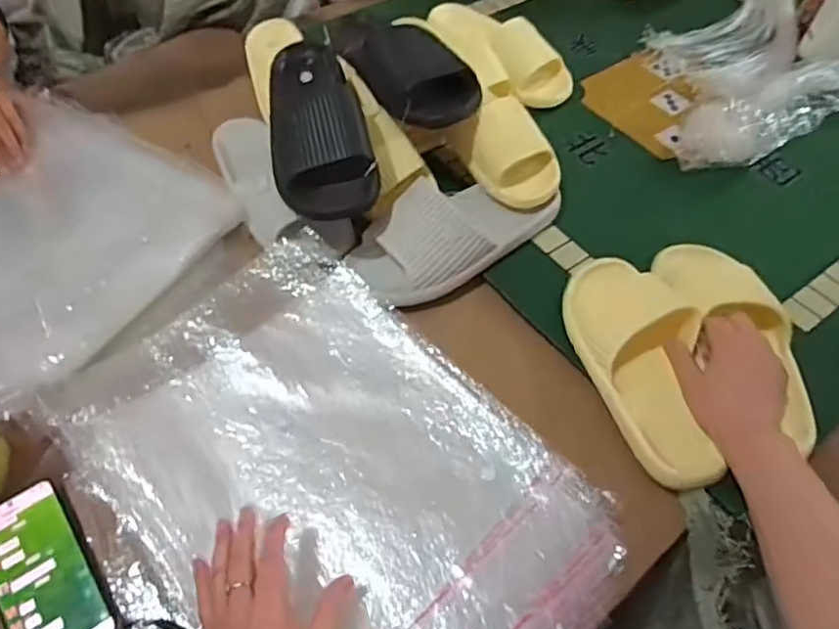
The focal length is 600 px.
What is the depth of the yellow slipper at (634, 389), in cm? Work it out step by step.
Edge pixels: (591, 259), (717, 481)
Real size across the line of sight ≈ 24.9 cm
Size in pixels = √((717 − 591)² + (481 − 259)²) = 255 px
Distance from the camera = focal length × real size ÷ size in pixels = 600 × 24.9 ÷ 255 = 58.6 cm
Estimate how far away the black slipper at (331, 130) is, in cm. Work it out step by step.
Edge pixels: (298, 42), (337, 220)
Real size across the line of sight ≈ 20.4 cm
Size in pixels = √((337 − 298)² + (220 − 42)²) = 182 px
Distance from the camera = focal length × real size ÷ size in pixels = 600 × 20.4 ÷ 182 = 67.3 cm
